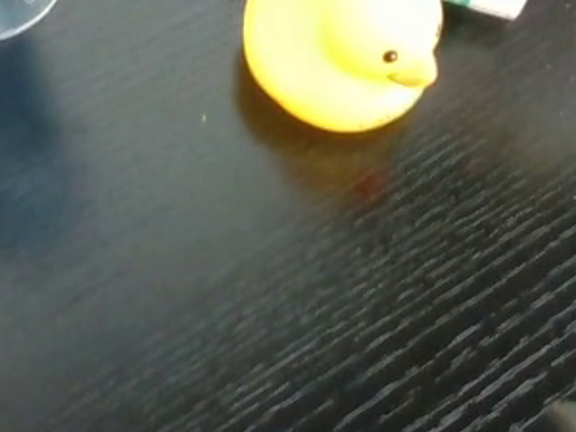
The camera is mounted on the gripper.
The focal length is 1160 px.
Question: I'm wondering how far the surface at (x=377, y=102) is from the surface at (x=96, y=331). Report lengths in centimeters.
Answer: Just about 8.9 centimeters.

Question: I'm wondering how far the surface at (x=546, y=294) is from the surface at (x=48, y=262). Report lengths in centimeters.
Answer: Just about 11.9 centimeters.

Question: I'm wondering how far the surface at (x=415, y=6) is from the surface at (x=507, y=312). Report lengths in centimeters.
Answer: Just about 7.6 centimeters.

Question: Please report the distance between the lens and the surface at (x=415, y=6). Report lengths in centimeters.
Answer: Close to 27.2 centimeters.

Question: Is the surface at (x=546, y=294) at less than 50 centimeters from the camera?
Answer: yes

